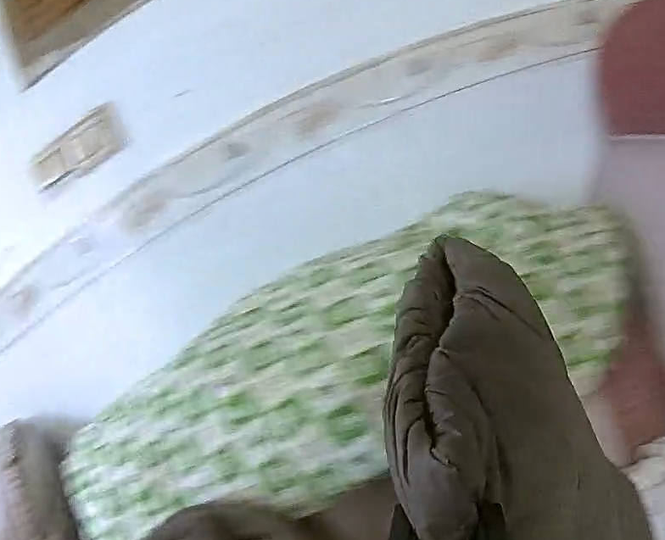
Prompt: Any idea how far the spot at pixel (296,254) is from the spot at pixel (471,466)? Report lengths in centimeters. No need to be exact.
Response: 73

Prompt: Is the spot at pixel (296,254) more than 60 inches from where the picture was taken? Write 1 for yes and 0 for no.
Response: 0

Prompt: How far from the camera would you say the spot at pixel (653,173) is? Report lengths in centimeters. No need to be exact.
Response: 61

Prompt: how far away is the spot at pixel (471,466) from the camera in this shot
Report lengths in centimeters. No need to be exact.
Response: 10

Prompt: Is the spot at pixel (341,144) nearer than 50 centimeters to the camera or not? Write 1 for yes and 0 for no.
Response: 0

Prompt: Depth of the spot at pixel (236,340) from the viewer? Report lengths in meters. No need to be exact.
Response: 0.61

